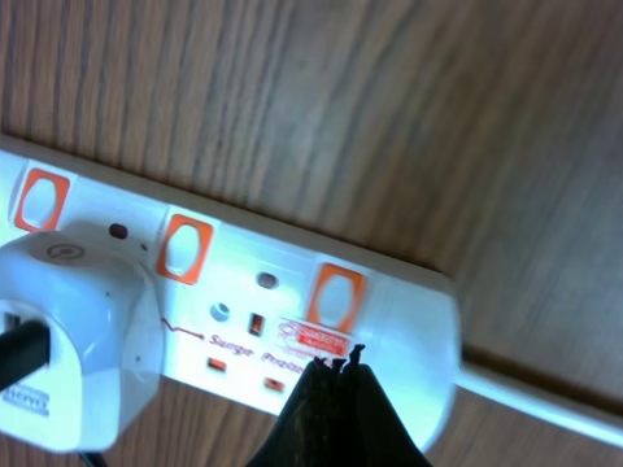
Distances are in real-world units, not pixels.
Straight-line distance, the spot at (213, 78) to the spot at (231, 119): 1.5 centimetres.
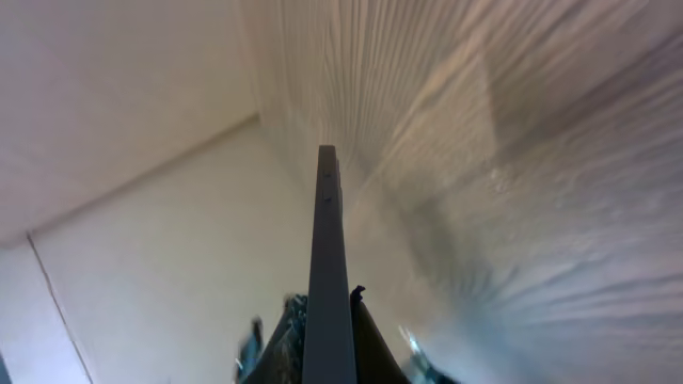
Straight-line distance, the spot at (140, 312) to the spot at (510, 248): 87.8 centimetres.
